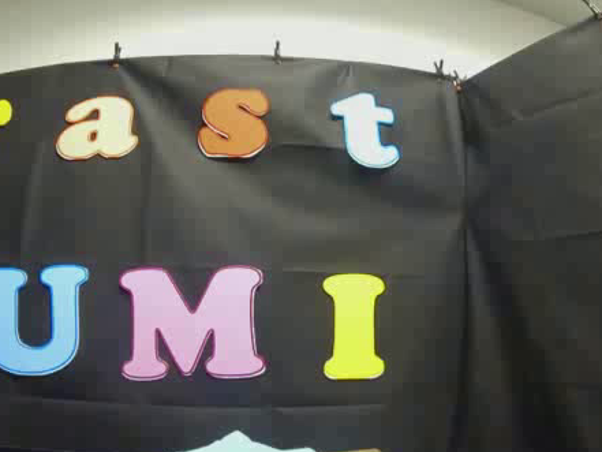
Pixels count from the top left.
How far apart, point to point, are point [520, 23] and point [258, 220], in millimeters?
1968
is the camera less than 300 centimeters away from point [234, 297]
Yes.
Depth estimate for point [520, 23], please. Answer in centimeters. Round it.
196
